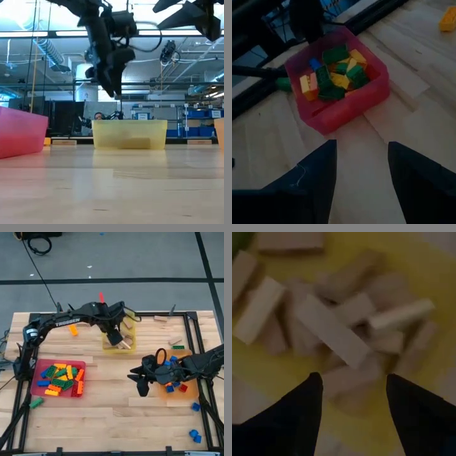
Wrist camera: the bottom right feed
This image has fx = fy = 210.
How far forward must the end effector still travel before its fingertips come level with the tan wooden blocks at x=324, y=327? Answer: Roughly 3 in.
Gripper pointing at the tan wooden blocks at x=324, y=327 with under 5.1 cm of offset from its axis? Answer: yes
